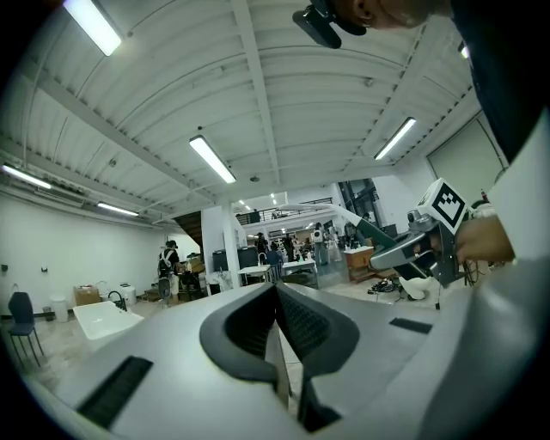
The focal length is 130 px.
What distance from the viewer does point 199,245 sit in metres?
5.22

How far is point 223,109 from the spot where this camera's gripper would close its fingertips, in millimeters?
1984

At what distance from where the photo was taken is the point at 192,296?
10.713 ft

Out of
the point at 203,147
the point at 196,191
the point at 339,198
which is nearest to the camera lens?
the point at 203,147

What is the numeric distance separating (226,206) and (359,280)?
4.05 metres

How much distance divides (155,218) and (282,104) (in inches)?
205.88

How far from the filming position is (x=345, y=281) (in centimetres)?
308.3

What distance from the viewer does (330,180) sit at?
3477mm

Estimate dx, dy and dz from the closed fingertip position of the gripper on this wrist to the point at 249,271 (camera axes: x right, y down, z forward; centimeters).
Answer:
(-66.9, 119.8, 290.7)

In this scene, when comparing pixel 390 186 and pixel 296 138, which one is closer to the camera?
pixel 296 138

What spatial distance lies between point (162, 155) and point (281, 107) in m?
2.06

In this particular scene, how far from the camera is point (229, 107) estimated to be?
1.28 metres

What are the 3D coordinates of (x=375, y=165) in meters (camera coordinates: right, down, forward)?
(3.144, -1.737, 3.352)

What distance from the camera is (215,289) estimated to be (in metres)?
2.76

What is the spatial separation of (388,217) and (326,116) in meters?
4.85

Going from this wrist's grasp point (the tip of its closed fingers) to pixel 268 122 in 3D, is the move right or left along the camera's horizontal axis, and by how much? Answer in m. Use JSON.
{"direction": "left", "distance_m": 0.113}

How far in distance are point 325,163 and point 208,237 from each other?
4.00m

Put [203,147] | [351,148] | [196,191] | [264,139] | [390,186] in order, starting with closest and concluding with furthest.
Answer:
[203,147]
[264,139]
[351,148]
[196,191]
[390,186]

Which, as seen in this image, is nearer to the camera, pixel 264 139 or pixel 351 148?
pixel 264 139

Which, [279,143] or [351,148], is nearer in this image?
[279,143]

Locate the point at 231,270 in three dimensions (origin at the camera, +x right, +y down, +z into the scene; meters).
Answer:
(-1.183, 1.321, 3.182)

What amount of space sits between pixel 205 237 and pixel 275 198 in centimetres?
281.5

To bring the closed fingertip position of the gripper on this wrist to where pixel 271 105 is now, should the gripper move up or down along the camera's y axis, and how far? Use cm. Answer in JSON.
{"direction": "up", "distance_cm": 155.2}

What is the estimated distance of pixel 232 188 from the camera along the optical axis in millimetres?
3486

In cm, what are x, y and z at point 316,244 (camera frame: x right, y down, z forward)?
(140.4, 86.1, 441.4)

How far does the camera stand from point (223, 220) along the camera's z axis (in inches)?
136.47

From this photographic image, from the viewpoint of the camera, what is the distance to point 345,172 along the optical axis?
11.421 feet
